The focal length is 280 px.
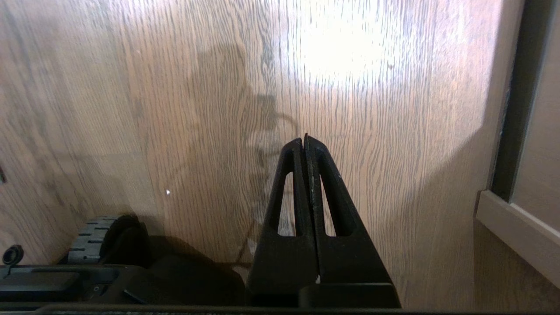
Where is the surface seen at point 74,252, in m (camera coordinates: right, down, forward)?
(-0.318, 0.150, 0.432)

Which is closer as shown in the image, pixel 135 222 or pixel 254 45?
pixel 254 45

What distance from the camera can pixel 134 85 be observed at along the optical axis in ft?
1.54

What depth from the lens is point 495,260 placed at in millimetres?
565

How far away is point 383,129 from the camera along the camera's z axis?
48.5 centimetres

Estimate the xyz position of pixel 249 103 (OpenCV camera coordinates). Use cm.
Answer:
(-5.2, -8.9, 47.4)

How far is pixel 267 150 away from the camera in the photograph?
49.9 cm

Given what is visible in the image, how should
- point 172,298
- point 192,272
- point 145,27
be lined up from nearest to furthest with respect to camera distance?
point 172,298, point 145,27, point 192,272

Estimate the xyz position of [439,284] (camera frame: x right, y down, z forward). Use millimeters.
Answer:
(337, 272, 585)

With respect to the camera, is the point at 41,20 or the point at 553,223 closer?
the point at 553,223

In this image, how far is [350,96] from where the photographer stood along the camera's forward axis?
46.9 centimetres

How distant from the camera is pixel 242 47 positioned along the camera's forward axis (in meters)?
0.45

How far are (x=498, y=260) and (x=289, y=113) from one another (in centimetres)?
52.4

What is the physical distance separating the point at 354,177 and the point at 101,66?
471 mm

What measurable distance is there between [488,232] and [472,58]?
0.34 m

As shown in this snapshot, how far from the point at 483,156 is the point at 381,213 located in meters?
0.21

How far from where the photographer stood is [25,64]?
0.46 meters

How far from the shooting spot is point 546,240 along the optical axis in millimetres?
375

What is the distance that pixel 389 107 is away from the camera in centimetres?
47.4

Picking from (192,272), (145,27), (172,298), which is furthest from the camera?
(192,272)

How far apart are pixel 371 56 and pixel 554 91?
0.811ft

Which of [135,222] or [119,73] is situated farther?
[135,222]

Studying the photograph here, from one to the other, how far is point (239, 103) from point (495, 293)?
2.171 feet
